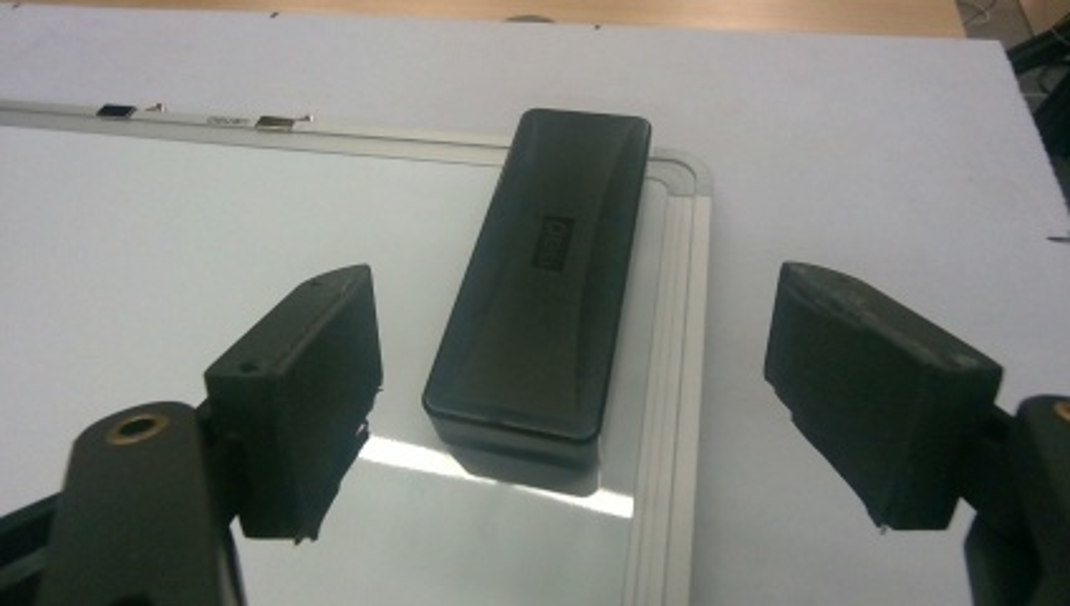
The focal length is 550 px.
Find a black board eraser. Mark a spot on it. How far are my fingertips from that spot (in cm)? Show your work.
Where the fingertips would meet: pixel (577, 334), depth: about 11.2 cm
Black board eraser: pixel (518, 382), depth: about 15.1 cm
Forward = object depth - fingertip depth = 15.1 - 11.2 = 3.9 cm
Right of the fingertips: about -1.3 cm
Down from the fingertips: about 1.5 cm
Straight-line distance = sqrt(forward^2 + right^2 + down^2) = sqrt(3.9^2 + (-1.3)^2 + 1.5^2) = 4.4 cm
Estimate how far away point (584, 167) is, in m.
0.191
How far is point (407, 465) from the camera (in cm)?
17.4
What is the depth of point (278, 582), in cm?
15.9
